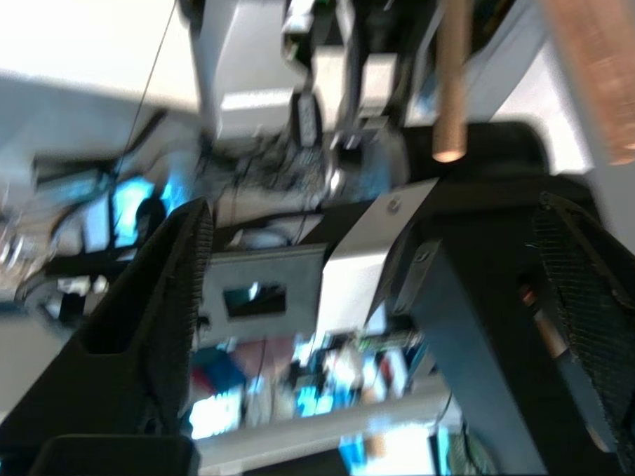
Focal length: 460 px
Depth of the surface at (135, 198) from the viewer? 1.516 meters
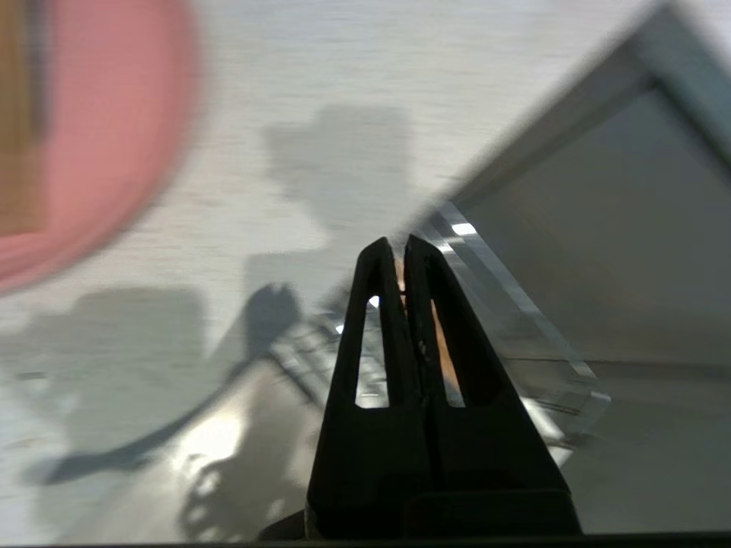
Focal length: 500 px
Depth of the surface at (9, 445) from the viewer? 0.211 meters
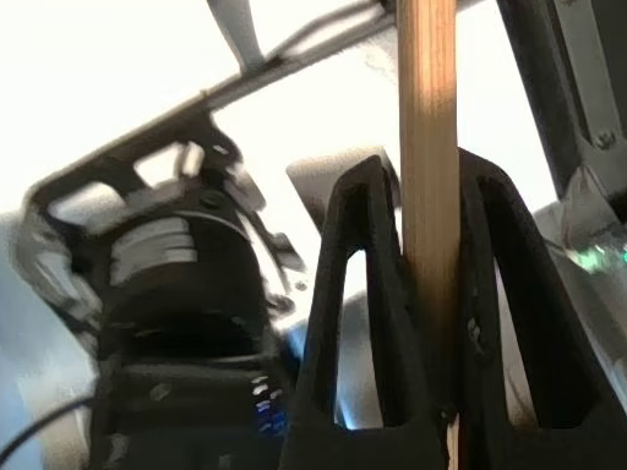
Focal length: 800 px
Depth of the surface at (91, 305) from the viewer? 0.447 meters
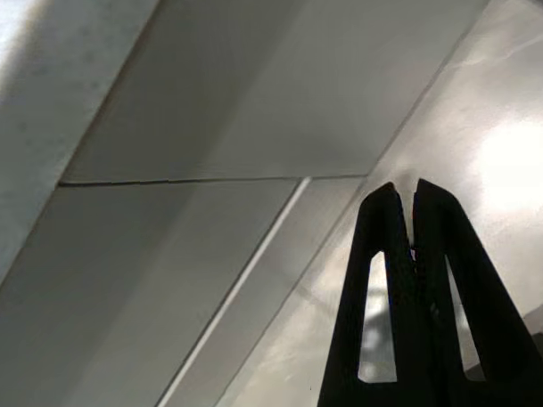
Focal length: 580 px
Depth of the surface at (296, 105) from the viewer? 0.435 meters
